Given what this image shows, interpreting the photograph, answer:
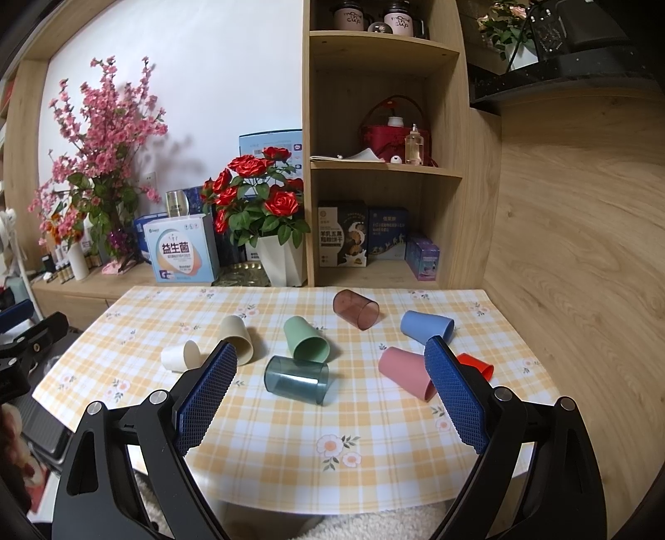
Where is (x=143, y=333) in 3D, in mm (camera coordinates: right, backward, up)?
(-479, -526, -150)

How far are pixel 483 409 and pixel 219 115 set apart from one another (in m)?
1.173

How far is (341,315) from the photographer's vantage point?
59.5 centimetres

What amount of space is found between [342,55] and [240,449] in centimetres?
98.4

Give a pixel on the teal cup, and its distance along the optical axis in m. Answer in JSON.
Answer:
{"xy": [296, 379], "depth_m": 0.369}

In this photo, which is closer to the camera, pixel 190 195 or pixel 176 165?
pixel 190 195

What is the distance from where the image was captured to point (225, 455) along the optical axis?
28.5 centimetres

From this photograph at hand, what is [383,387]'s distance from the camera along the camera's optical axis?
0.416m

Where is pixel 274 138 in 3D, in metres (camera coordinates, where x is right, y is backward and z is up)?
(-0.196, -0.822, 0.498)

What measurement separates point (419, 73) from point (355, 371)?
958 mm

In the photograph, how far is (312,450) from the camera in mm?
307

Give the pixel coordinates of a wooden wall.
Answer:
(582, 249)

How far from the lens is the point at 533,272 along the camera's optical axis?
0.468 metres

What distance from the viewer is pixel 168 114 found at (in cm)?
82.8

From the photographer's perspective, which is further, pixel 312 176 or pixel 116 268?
pixel 116 268

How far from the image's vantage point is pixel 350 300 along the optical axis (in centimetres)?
58.2

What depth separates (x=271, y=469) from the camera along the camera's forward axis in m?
0.274

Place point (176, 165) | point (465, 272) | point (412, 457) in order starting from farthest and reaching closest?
point (176, 165)
point (465, 272)
point (412, 457)

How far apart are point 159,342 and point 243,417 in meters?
0.315
